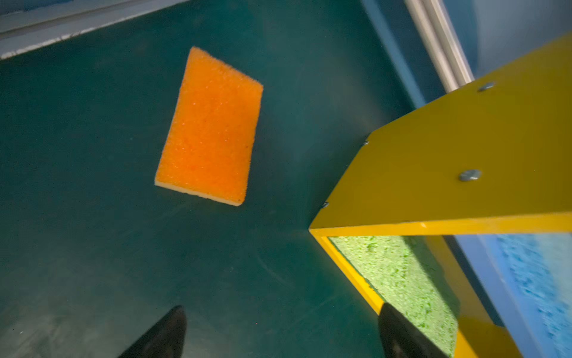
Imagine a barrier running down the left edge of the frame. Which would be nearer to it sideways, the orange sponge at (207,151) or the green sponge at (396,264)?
The orange sponge

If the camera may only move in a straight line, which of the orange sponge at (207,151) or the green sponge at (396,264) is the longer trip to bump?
The green sponge

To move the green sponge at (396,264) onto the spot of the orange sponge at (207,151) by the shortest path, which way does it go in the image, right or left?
Left

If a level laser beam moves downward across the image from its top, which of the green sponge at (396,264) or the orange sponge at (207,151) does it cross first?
The orange sponge

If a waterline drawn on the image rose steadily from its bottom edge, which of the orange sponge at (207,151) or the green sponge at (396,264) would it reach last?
The orange sponge

